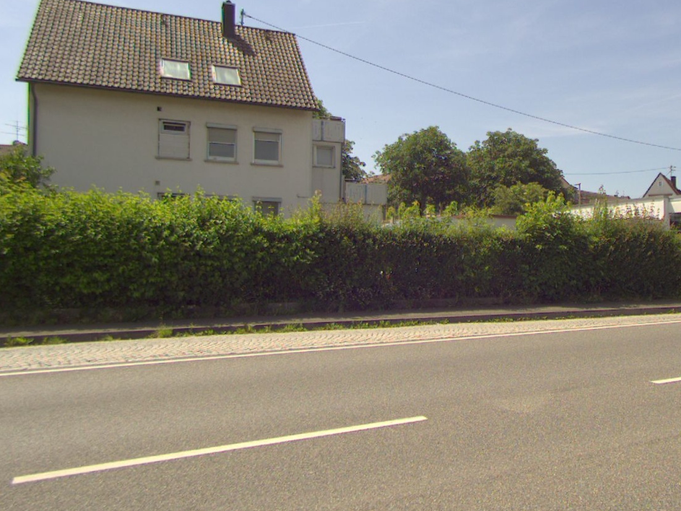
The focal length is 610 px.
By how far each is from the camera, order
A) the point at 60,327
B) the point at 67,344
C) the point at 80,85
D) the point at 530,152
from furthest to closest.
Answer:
the point at 530,152 > the point at 80,85 > the point at 60,327 > the point at 67,344

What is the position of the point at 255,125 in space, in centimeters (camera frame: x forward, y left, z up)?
(2638, 353, 529)

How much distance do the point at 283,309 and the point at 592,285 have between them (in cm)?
813

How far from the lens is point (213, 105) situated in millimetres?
25998

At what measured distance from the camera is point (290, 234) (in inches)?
522

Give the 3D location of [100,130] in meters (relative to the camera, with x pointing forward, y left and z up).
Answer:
(24.82, 9.12, 4.65)

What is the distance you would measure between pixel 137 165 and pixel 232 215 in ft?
45.2

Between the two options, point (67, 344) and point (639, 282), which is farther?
point (639, 282)

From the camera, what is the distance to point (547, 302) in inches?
546

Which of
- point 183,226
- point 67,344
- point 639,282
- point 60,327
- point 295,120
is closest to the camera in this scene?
point 67,344

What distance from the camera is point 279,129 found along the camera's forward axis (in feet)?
87.8

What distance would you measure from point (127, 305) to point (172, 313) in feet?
2.80

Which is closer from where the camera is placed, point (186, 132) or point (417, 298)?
point (417, 298)

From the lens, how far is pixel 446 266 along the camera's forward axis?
1447cm

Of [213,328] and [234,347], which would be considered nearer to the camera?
[234,347]

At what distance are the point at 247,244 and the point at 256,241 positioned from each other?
20 centimetres

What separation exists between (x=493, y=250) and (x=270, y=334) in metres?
6.74

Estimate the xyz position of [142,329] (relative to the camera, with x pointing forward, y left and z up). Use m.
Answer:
(11.19, 3.40, -1.23)

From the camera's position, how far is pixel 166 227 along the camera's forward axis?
12487 millimetres

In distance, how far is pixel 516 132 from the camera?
55319 mm

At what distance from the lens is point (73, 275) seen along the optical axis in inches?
472

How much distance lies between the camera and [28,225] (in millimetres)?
11885

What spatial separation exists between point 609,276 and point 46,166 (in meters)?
17.7
